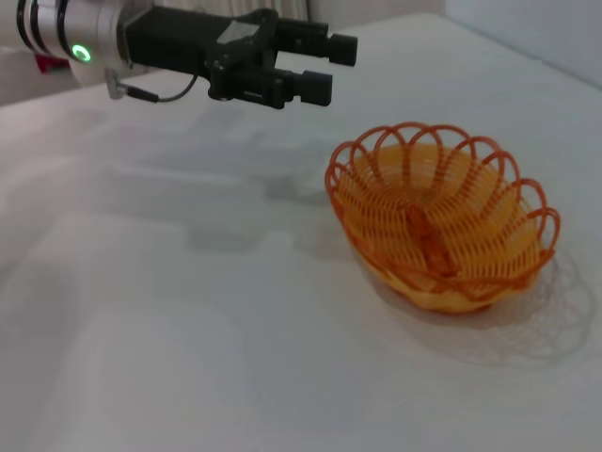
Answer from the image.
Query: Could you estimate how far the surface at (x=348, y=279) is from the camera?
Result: roughly 358 millimeters
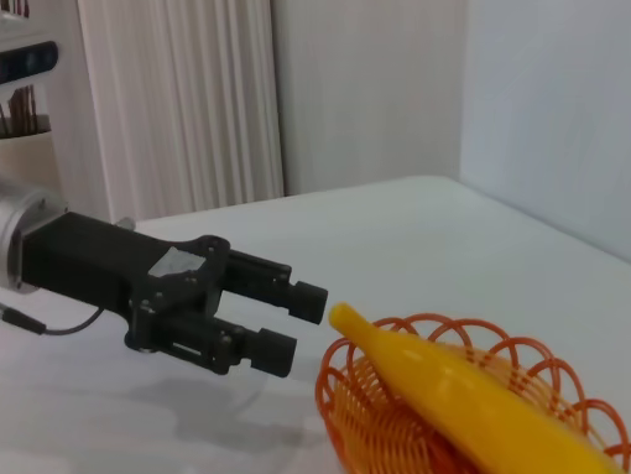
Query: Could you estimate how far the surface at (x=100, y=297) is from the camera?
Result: roughly 359 millimeters
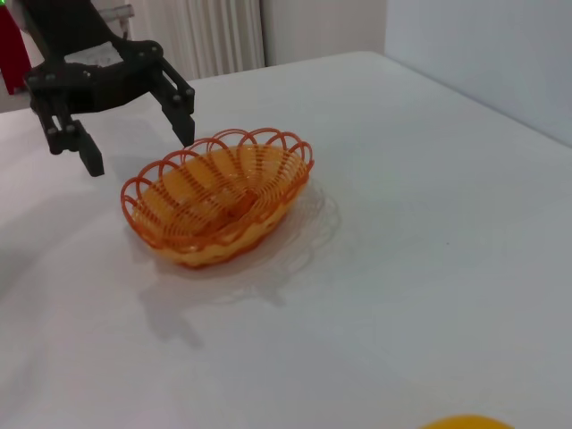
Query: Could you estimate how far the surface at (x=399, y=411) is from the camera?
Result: roughly 286 millimeters
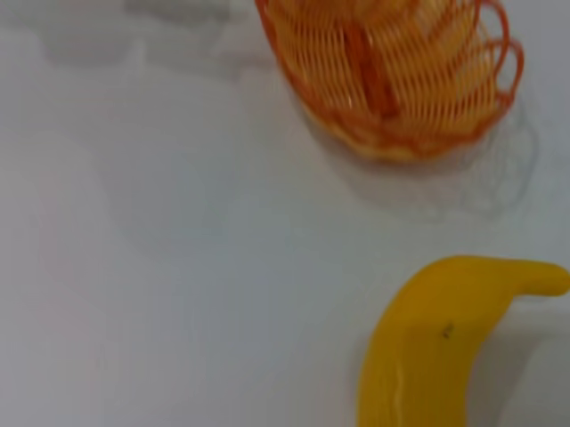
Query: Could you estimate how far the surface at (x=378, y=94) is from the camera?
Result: roughly 305 millimeters
